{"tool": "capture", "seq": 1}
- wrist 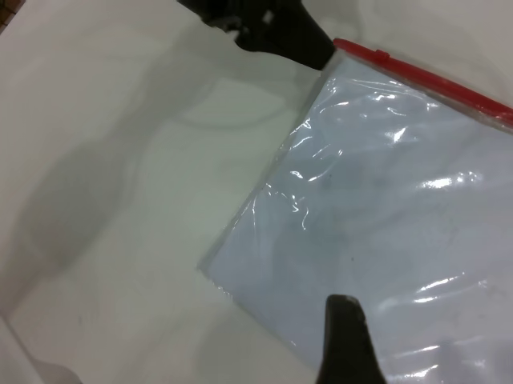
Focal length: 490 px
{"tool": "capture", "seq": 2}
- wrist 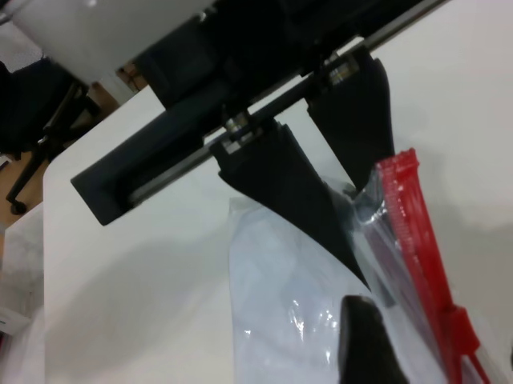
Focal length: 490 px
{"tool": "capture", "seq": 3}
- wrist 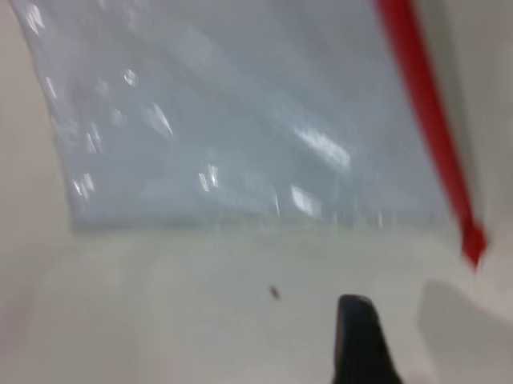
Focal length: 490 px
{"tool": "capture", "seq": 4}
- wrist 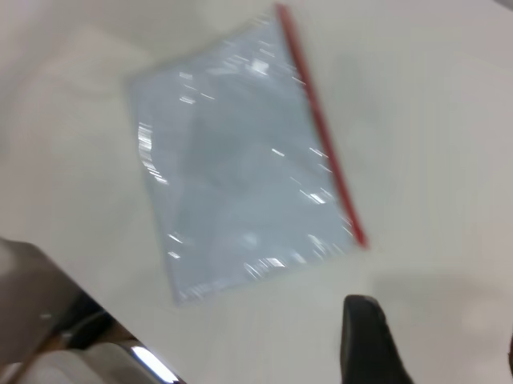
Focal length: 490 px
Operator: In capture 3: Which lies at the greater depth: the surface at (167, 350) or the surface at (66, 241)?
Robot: surface at (66, 241)
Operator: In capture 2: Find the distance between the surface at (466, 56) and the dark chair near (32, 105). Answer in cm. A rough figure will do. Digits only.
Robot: 217
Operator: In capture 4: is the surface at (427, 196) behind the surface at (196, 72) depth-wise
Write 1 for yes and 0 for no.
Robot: 0
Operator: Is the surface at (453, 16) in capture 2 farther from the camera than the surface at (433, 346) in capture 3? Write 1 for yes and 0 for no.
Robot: 1
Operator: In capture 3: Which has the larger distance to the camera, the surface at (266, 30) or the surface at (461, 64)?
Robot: surface at (266, 30)
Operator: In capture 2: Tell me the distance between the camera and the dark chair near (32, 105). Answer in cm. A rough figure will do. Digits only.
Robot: 221
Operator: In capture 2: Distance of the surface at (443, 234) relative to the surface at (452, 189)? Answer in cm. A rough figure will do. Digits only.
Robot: 4
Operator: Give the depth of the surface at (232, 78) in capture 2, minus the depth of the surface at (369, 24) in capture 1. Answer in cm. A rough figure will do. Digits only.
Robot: -25
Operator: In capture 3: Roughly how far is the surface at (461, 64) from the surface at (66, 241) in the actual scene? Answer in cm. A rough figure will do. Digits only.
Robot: 23
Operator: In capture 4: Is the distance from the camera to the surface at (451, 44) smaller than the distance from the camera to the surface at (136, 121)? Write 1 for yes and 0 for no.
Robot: 1
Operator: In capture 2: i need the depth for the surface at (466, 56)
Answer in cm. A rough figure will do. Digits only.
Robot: 39
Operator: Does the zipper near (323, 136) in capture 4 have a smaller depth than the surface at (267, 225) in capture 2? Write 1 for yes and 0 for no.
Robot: 0
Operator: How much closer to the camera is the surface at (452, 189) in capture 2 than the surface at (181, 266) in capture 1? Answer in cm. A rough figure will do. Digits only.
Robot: 9
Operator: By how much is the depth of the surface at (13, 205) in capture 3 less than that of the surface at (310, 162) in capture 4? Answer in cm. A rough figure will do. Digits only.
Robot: 25
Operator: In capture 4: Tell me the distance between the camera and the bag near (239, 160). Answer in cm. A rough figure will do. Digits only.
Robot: 60
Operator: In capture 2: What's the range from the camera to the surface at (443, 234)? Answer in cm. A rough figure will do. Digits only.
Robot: 32
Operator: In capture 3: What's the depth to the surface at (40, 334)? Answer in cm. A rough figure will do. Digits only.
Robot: 30
